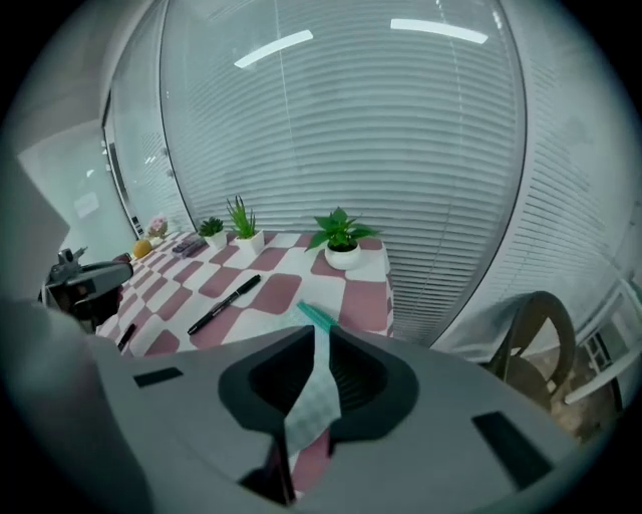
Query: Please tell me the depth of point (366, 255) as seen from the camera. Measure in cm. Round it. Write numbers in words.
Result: twenty-nine centimetres
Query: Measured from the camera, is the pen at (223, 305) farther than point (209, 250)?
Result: no
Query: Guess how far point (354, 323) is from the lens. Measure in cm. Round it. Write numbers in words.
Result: eighteen centimetres
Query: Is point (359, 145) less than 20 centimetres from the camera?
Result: no
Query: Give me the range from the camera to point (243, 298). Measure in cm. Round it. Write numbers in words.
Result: twenty-three centimetres
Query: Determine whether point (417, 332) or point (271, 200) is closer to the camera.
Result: point (271, 200)
